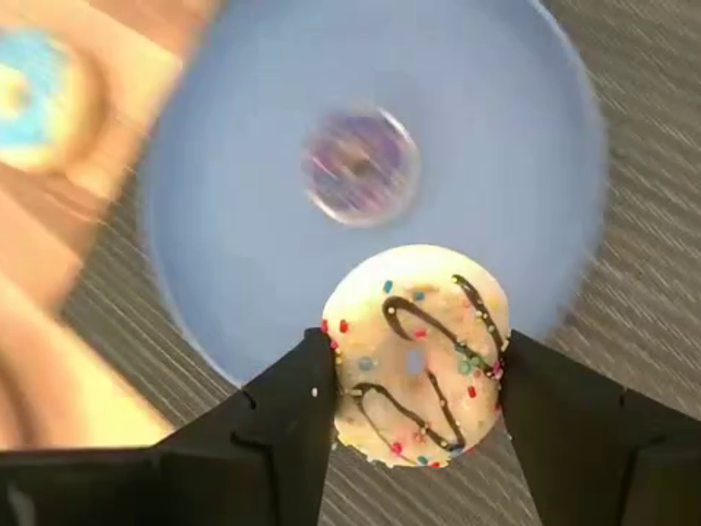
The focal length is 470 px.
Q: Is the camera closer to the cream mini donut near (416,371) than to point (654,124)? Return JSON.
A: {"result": true}
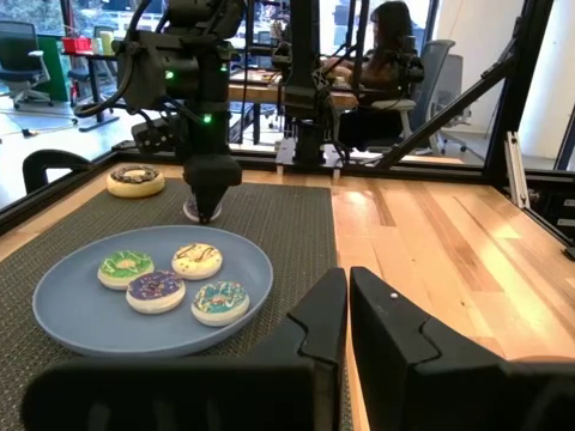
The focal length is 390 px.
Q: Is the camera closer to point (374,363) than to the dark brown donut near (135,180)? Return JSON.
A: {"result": true}
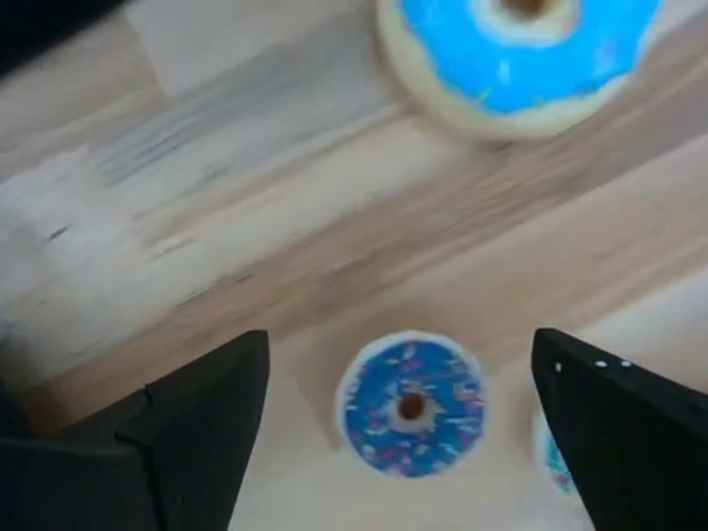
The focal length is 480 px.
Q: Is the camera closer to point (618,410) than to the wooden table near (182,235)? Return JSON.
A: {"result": true}
